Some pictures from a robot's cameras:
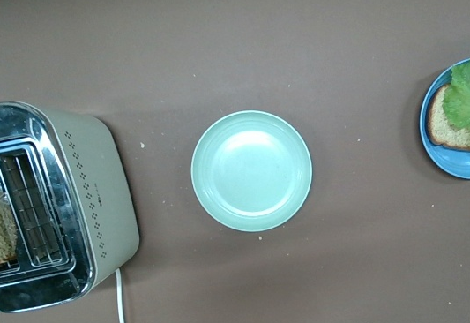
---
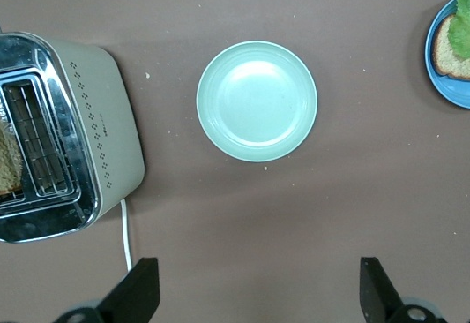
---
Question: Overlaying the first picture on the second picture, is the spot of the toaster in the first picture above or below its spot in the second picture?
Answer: Below

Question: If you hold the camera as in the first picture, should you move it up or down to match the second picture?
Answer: Down

